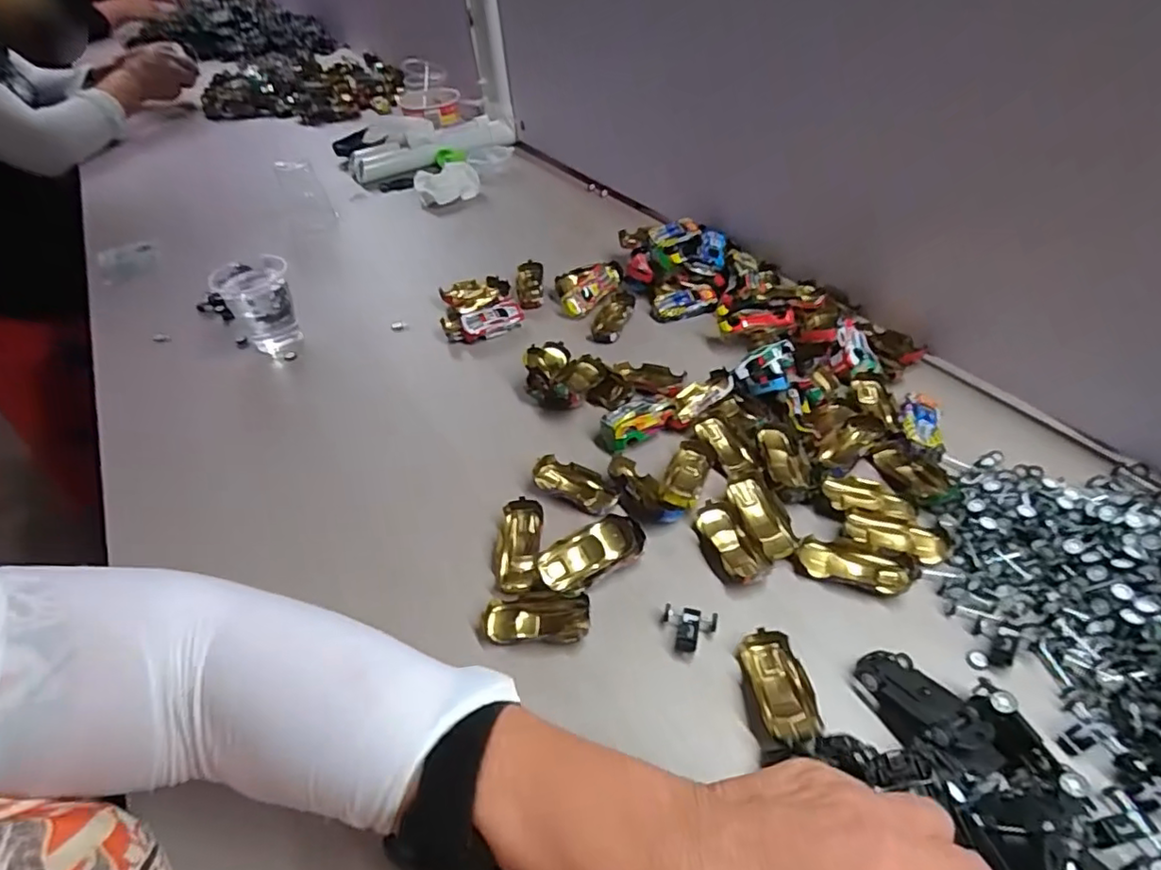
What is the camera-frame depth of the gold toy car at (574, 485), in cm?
45.0
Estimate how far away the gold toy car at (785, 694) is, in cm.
33.4
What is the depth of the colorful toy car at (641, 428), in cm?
47.2
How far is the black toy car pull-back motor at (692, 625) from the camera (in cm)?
35.9
